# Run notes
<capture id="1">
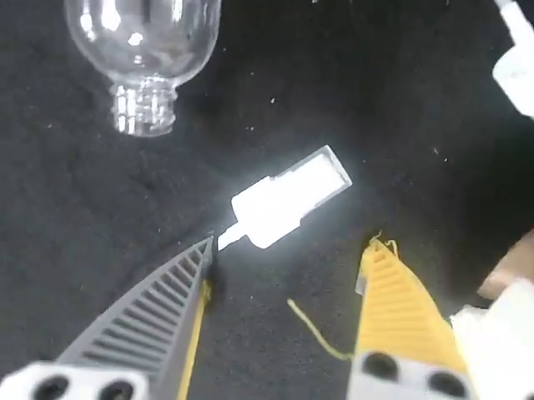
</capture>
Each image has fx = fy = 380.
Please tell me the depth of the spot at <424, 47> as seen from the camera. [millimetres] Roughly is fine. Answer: 130 millimeters
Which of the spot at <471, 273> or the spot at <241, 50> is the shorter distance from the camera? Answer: the spot at <241, 50>
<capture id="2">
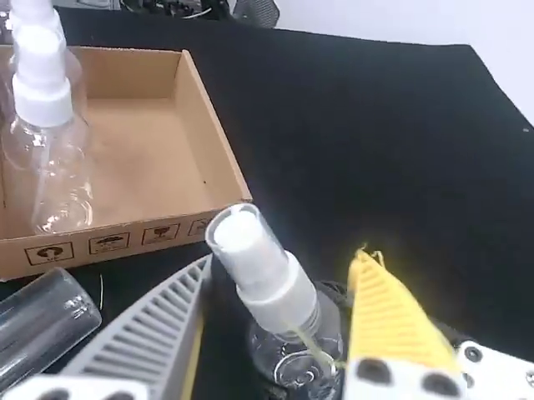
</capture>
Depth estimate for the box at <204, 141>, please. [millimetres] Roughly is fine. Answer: 318 millimeters
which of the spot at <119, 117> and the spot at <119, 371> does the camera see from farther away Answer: the spot at <119, 117>
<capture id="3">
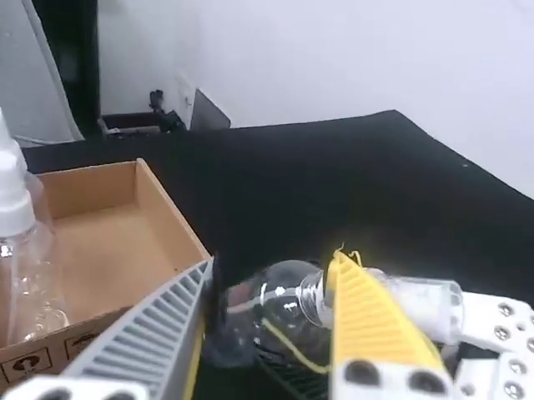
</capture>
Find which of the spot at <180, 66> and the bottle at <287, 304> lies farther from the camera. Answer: the spot at <180, 66>
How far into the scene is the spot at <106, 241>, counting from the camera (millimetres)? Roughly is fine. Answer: 324 millimeters
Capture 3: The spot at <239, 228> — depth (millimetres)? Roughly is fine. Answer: 373 millimeters
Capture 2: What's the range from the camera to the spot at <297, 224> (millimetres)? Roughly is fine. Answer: 325 millimeters
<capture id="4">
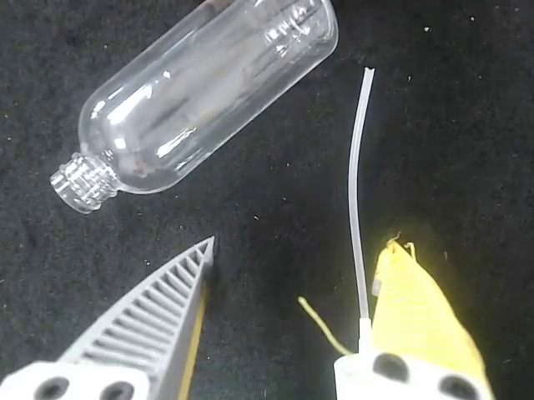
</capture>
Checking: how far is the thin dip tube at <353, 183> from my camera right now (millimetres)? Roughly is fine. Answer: 156 millimeters
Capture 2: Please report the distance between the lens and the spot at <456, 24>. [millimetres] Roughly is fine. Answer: 678 millimeters
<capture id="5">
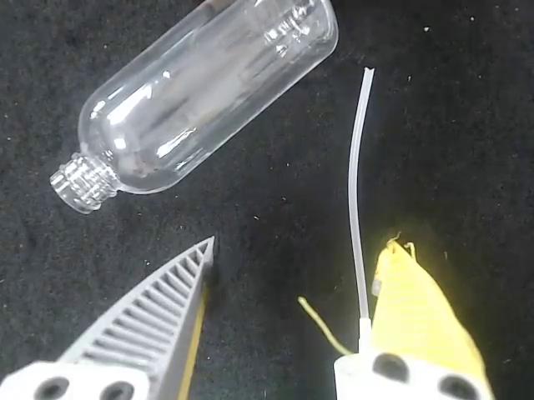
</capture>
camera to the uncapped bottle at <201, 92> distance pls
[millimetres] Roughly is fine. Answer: 130 millimeters
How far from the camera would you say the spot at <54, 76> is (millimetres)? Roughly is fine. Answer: 167 millimeters
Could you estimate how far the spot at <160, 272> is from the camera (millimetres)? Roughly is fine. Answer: 109 millimeters
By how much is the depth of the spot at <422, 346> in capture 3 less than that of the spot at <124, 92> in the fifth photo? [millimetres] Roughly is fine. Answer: 50 millimeters
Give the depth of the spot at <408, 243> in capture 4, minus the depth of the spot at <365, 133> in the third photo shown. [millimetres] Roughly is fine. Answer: -431 millimeters
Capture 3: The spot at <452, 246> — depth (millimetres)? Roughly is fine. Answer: 414 millimeters
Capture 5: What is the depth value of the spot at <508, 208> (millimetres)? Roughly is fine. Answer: 152 millimeters
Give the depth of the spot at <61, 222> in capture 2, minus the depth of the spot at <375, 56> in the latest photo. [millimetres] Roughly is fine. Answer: 93 millimeters
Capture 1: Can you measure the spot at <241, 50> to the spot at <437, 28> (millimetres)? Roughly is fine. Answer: 67 millimeters
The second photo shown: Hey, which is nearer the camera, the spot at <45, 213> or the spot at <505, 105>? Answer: the spot at <45, 213>
